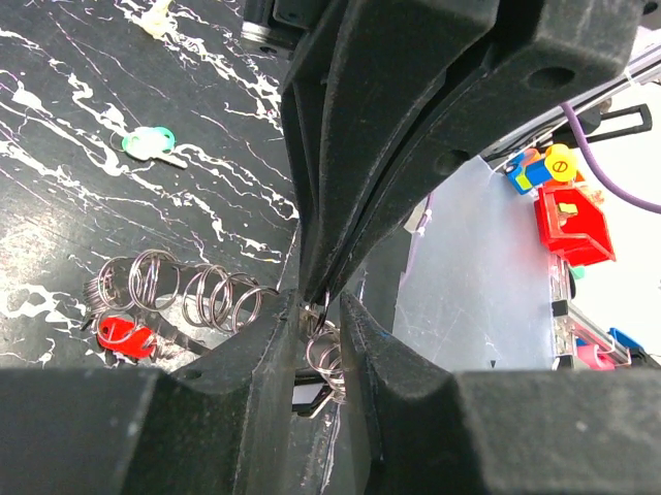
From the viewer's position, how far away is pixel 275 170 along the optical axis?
44.3cm

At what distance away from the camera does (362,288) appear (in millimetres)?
465

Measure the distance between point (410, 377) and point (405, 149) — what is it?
0.184ft

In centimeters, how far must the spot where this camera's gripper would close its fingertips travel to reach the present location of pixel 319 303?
0.2

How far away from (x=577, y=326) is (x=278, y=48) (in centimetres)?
82.7

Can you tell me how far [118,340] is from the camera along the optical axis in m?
0.29

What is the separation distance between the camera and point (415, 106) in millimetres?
86

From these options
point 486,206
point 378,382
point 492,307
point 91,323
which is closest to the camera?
point 378,382

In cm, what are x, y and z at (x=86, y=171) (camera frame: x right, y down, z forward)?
(-19.0, -6.4, 32.1)

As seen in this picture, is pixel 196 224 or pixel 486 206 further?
pixel 486 206

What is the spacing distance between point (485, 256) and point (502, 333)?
0.13 metres

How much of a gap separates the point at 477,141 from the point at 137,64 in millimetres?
386

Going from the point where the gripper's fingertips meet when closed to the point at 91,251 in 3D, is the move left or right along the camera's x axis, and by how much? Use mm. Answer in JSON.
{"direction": "left", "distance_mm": 174}

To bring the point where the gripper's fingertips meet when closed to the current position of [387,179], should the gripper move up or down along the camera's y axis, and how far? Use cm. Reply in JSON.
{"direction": "up", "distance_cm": 3.7}

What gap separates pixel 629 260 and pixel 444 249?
77.68 inches

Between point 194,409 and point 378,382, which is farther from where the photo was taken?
point 378,382

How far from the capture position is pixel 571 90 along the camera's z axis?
0.251 ft

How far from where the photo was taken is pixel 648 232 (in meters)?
1.99

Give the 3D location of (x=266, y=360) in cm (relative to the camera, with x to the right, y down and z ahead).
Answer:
(-1.2, 2.3, 8.6)

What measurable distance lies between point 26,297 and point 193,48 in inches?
11.79

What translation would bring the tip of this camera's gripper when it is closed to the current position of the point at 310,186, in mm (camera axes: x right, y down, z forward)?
(-3, -43, 4)

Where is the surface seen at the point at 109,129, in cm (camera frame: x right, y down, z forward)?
(-18.3, -10.4, 34.5)

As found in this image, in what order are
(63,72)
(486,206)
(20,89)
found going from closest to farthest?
(20,89) → (63,72) → (486,206)

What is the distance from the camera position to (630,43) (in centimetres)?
6.8

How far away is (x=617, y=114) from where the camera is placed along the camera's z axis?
1673 millimetres

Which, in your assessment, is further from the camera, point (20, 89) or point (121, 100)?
point (121, 100)

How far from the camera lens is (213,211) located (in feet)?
1.25
